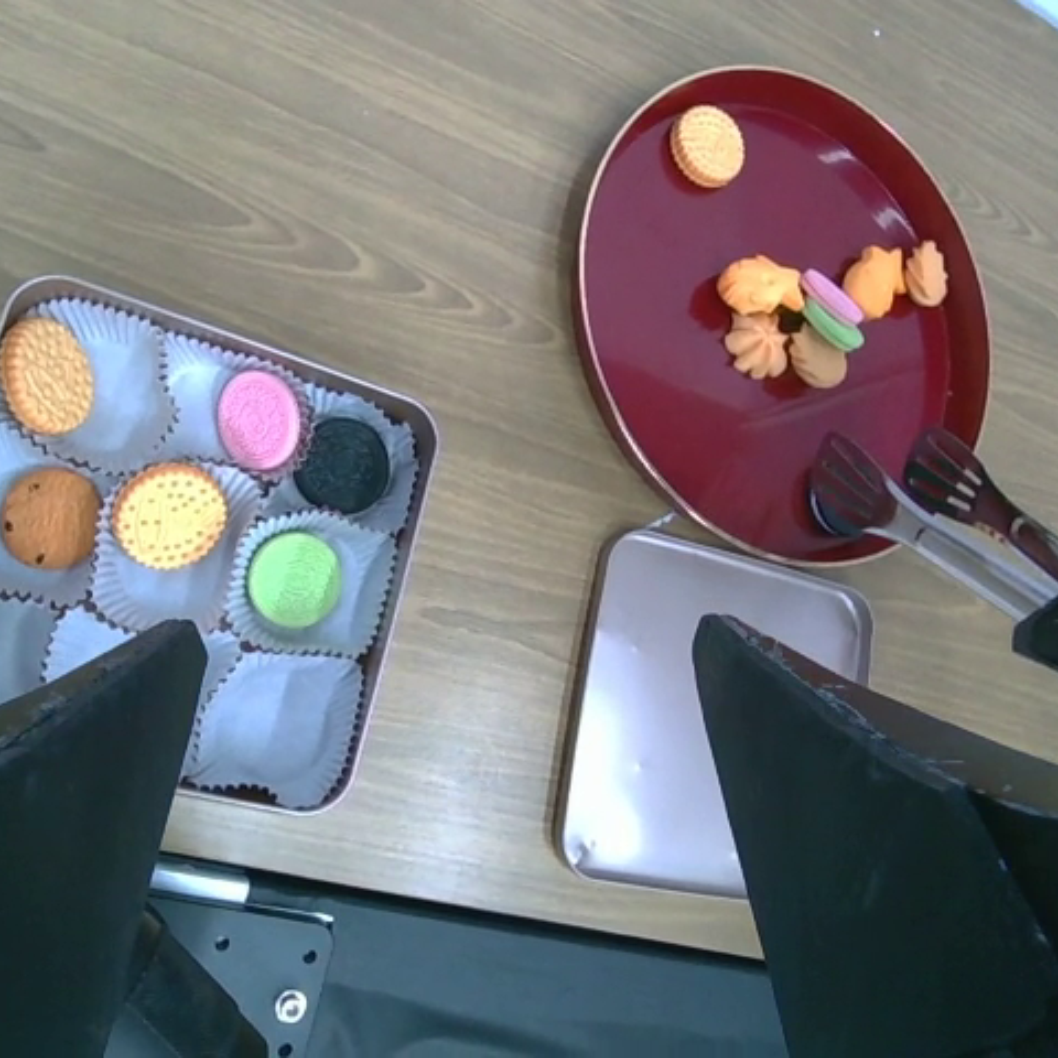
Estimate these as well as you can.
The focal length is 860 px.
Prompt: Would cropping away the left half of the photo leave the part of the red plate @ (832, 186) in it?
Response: yes

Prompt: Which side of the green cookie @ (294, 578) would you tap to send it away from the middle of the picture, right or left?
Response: right

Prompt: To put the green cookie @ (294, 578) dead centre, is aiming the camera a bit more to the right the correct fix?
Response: no

